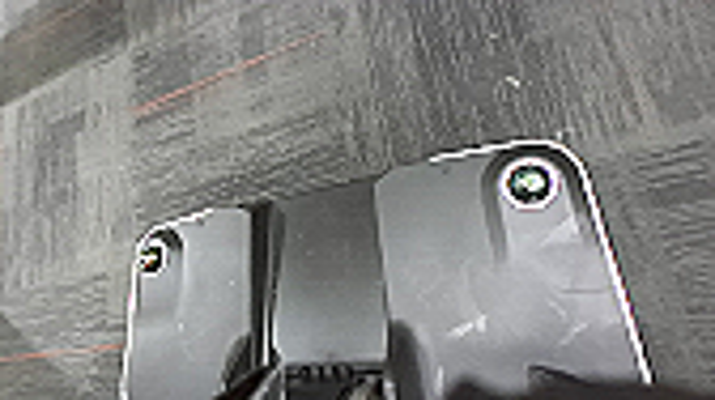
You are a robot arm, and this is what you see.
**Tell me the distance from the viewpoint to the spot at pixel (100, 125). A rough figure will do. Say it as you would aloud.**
One hundred nine centimetres.

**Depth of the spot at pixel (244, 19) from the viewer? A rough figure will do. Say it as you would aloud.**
Ninety-four centimetres.

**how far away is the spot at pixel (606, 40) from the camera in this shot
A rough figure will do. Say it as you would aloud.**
Sixty-three centimetres.

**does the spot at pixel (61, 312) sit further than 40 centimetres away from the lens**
Yep.

